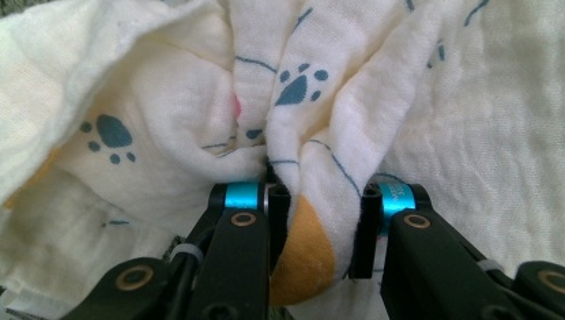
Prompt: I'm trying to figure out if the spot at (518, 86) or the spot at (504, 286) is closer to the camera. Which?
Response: the spot at (504, 286)

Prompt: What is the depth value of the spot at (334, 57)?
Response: about 9.1 centimetres

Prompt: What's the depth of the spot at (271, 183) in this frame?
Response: about 9.6 centimetres

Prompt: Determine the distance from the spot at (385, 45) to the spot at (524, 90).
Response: about 5.9 centimetres

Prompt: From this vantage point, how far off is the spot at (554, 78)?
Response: about 10.2 centimetres

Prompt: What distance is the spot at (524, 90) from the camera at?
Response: about 10.6 centimetres

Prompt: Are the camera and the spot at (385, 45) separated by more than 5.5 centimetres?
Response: yep

